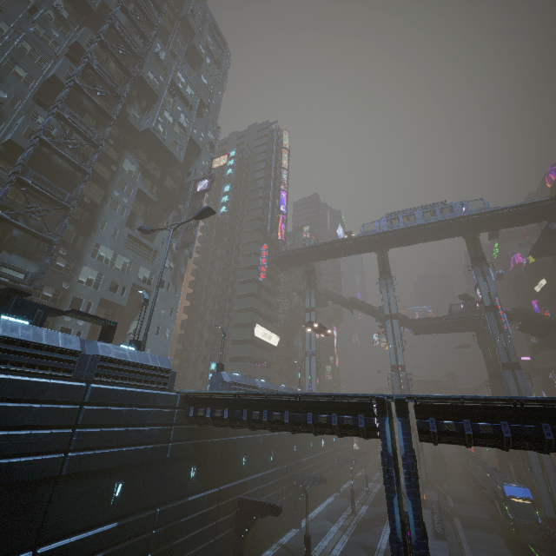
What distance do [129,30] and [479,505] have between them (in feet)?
292

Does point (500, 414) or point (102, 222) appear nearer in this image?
point (500, 414)

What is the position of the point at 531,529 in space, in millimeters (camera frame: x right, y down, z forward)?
(27314, 27126, 29984)

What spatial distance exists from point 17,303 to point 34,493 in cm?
823

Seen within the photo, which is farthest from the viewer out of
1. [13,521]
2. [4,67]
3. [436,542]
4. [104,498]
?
[436,542]

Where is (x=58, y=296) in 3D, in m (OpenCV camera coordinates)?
(-20.10, 1.71, 25.47)

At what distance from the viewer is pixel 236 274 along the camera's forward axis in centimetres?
5653

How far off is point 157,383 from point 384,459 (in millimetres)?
13368

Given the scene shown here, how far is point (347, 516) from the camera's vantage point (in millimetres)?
34094

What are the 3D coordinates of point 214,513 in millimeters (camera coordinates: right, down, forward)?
(-4457, 16465, 19406)

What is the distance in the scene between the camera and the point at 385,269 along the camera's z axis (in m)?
54.7

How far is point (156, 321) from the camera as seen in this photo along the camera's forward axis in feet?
115

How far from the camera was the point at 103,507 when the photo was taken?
13219 millimetres

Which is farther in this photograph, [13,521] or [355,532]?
[355,532]

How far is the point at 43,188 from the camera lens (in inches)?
913

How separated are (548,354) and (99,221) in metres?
91.3

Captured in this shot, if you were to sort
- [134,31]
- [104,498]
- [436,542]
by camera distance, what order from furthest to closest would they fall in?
[134,31], [436,542], [104,498]

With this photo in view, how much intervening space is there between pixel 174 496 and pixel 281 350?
5409cm

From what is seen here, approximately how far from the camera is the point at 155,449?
15930mm

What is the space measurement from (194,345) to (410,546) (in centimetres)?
4203

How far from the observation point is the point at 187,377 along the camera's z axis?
4888cm

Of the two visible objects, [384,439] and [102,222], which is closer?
[384,439]

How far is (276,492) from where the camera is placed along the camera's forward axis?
2762 centimetres
